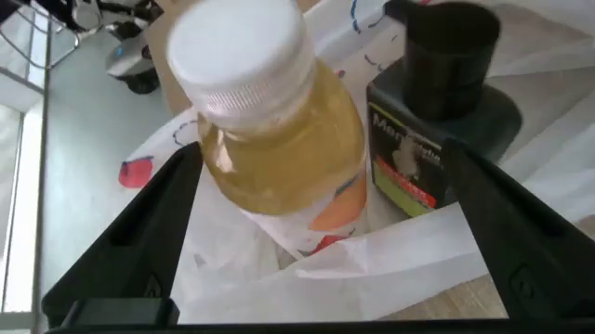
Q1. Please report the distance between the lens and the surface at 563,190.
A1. 12.4 cm.

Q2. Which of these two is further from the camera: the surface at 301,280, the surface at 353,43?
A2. The surface at 353,43.

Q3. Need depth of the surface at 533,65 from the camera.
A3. 21.7 cm.

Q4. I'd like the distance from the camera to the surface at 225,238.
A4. 22.2 cm.

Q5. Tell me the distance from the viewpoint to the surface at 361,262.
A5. 13.9 cm.

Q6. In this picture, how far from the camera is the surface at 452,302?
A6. 18.6 cm.

